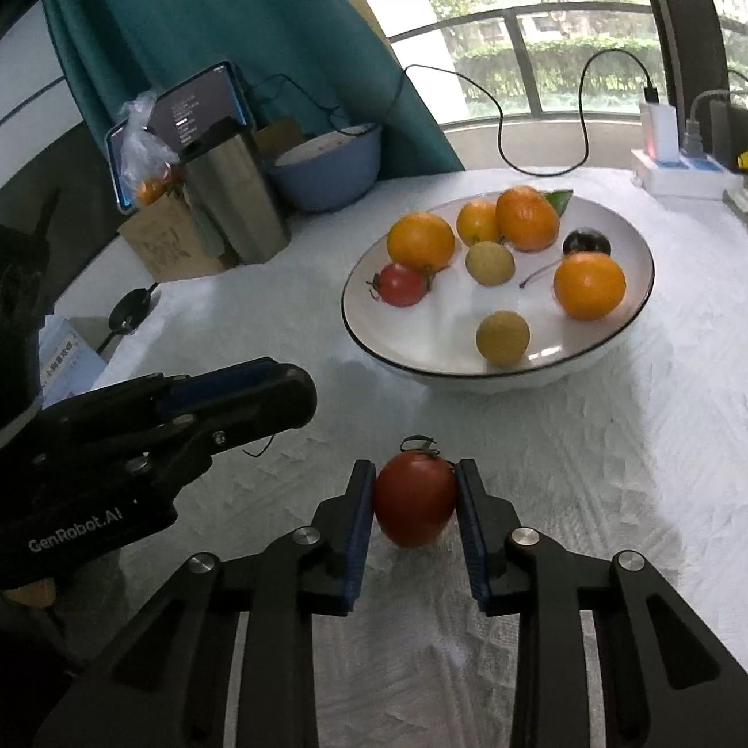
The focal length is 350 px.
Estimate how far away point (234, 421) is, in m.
0.103
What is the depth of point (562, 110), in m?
1.296
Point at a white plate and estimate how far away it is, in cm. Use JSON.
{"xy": [426, 341], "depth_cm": 19.0}
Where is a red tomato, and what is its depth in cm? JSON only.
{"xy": [397, 284], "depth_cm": 20.1}
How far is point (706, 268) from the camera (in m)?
0.162
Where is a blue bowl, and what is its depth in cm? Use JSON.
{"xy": [330, 170], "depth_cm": 33.8}
